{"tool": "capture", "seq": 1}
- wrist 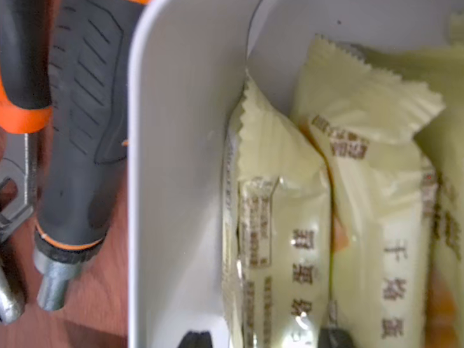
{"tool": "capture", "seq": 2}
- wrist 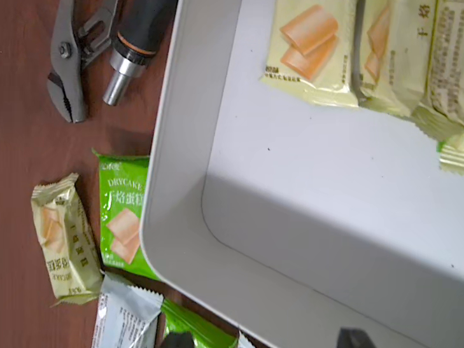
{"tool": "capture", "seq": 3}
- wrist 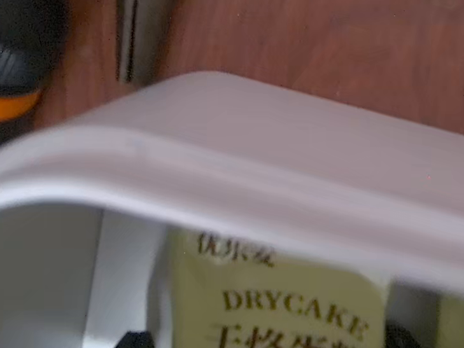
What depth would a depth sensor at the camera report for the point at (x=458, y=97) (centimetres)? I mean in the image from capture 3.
8.4 centimetres

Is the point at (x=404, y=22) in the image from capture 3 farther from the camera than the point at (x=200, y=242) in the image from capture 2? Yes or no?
no

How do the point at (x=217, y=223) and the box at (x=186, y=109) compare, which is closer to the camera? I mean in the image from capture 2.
the box at (x=186, y=109)

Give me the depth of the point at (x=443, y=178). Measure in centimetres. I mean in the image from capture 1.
8.2 centimetres

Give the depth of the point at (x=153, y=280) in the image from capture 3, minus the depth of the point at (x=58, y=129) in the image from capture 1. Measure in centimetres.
-3.3 centimetres

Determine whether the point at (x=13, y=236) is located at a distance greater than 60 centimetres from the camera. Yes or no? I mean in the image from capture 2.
no

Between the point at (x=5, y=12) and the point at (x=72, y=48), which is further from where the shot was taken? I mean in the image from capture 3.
the point at (x=72, y=48)

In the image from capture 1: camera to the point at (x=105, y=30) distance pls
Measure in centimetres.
11.4 centimetres

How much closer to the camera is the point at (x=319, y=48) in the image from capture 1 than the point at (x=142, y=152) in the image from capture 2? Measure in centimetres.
18.4 centimetres

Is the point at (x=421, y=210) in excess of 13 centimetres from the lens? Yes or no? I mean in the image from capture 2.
yes

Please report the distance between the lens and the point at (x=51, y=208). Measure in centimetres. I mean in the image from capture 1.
15.4 centimetres

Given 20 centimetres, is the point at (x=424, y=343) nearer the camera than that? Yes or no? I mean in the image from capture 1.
yes

